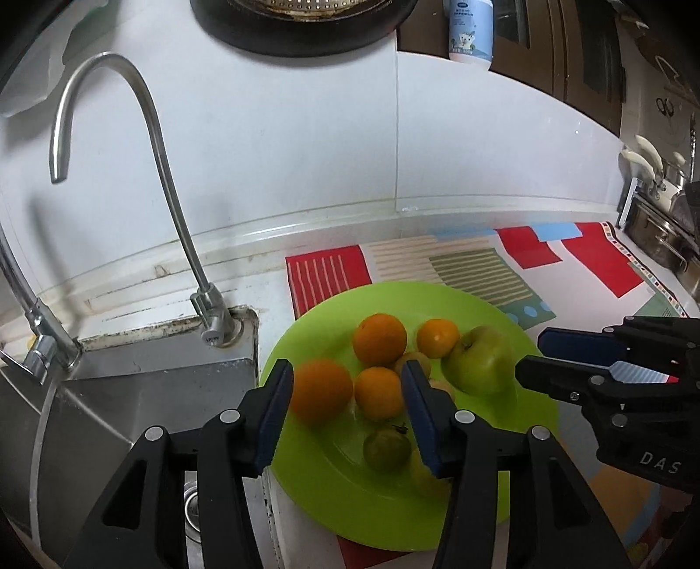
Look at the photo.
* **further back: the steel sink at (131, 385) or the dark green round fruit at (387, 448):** steel sink
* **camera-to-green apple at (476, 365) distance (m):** 0.15
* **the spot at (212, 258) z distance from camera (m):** 0.29
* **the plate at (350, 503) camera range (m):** 0.12
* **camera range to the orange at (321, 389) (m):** 0.15
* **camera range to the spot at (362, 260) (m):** 0.30
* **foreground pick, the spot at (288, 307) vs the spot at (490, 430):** spot at (490, 430)
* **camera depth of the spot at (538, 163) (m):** 0.31
